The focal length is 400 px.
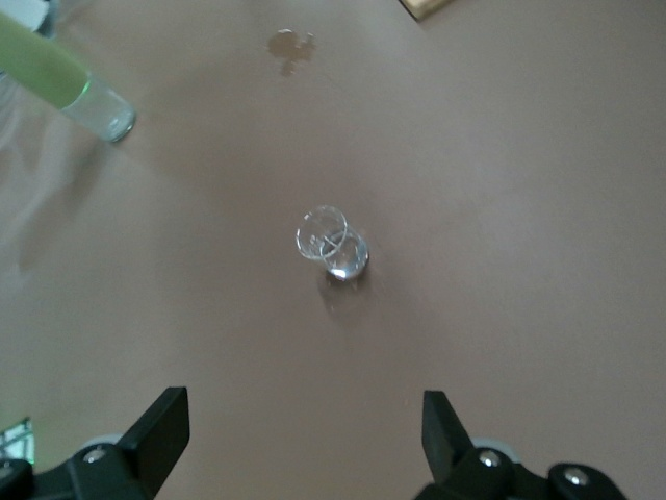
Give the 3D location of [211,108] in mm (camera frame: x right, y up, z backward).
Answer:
(-175, 202, -566)

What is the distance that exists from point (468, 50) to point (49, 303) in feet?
2.058

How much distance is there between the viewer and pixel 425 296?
34.8 cm

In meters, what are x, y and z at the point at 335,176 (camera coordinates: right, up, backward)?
(0.000, 0.081, -0.434)

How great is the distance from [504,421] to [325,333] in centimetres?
16.3

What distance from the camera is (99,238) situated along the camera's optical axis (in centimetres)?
56.5

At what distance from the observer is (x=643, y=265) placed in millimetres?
290

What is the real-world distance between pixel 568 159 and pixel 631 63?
0.343 feet

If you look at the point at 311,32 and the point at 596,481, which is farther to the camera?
the point at 311,32

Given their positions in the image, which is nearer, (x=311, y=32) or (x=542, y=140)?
(x=542, y=140)

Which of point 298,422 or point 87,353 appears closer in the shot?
point 298,422

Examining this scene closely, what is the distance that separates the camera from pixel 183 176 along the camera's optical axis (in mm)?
539

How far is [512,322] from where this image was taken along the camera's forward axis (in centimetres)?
31.2

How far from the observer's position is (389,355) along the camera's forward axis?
0.342m

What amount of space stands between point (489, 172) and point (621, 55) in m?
0.152

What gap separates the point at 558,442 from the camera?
0.898ft

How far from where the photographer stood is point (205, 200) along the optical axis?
0.504 meters

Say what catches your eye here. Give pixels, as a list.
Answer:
- tiny clear glass tumbler [333, 244]
